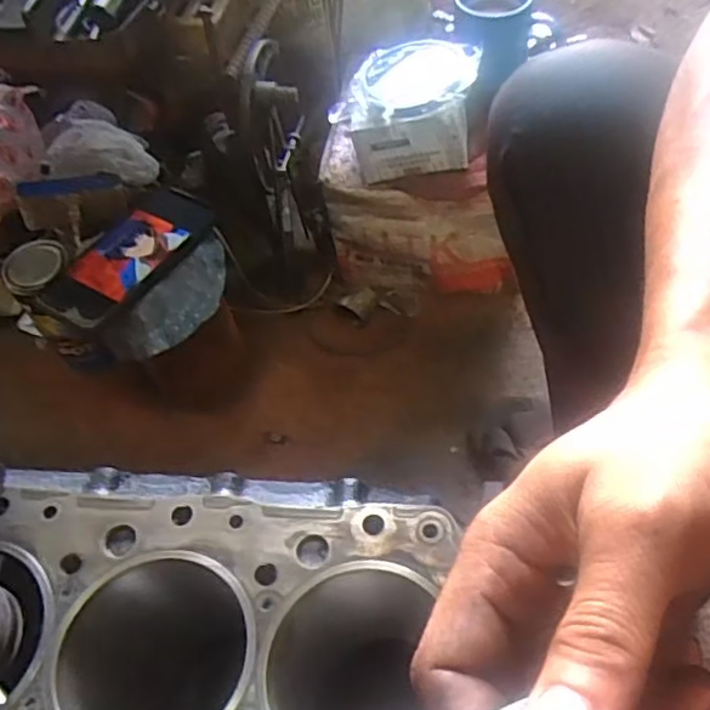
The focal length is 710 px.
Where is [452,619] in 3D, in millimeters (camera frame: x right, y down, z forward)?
(27, 72, 188)

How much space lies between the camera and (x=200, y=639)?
1.679ft

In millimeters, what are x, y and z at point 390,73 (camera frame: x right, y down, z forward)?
(36, -270, 682)

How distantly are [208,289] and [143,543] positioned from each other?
0.30 metres

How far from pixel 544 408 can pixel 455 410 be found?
3.78 inches

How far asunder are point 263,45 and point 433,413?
397mm

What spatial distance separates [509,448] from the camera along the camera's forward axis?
2.246 feet

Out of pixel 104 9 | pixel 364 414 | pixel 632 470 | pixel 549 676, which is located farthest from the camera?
pixel 364 414

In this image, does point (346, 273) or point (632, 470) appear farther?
point (346, 273)

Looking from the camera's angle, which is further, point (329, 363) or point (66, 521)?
point (329, 363)

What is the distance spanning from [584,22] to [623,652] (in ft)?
3.84

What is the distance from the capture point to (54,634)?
1.199 feet

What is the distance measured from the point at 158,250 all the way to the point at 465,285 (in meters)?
0.36

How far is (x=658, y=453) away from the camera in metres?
0.18

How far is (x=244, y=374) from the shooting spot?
0.83 m

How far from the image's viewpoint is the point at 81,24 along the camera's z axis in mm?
579

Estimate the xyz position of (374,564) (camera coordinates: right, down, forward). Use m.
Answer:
(0.011, 0.111, 0.370)

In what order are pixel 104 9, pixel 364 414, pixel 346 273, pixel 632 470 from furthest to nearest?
pixel 346 273 > pixel 364 414 > pixel 104 9 > pixel 632 470

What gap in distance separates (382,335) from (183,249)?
268 mm

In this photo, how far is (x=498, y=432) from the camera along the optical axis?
2.322 ft

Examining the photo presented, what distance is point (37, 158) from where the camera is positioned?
2.886ft

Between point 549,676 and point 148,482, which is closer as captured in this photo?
point 549,676

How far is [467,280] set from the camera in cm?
82.1
